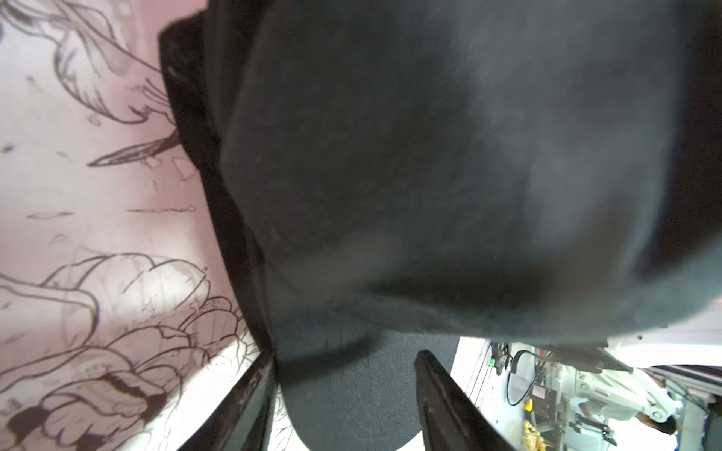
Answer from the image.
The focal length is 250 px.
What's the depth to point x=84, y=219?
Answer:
0.072 m
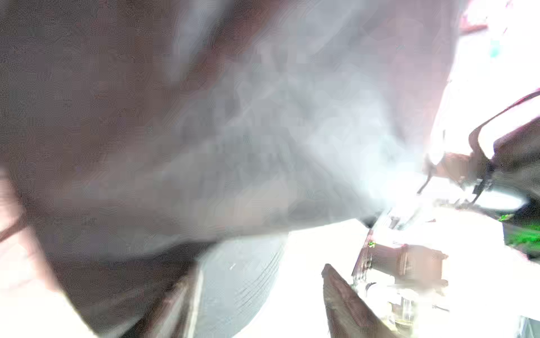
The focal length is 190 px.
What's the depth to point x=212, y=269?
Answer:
0.119 m
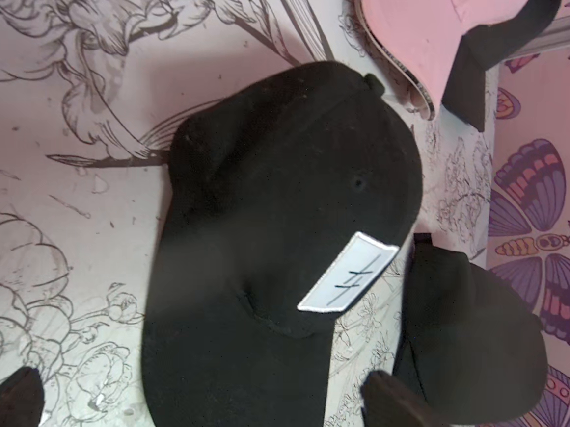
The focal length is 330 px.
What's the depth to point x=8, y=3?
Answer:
0.099 m
